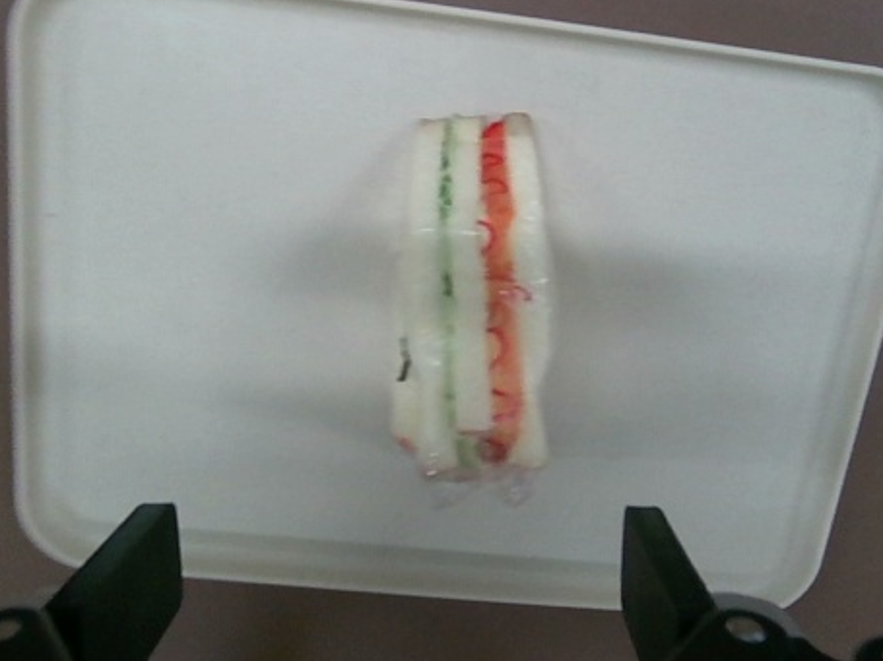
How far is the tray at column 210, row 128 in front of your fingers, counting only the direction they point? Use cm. 16.5 cm
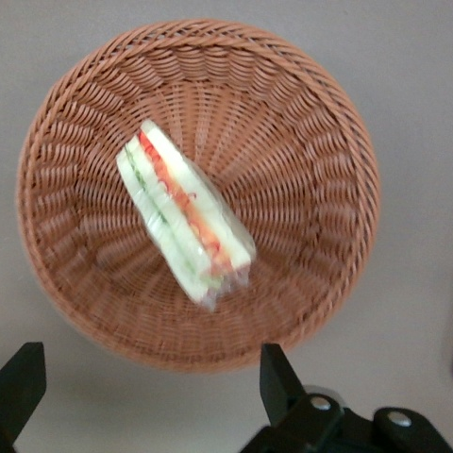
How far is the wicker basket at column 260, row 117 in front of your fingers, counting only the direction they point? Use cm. 16.9 cm
